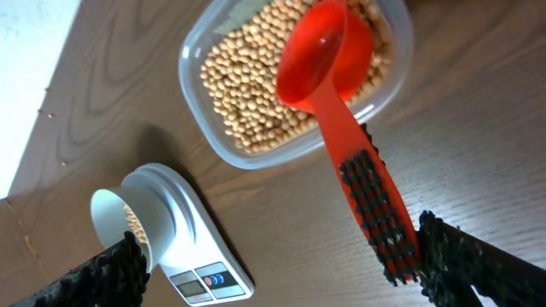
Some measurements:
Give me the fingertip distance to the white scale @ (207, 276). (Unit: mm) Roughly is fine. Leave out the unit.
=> 325
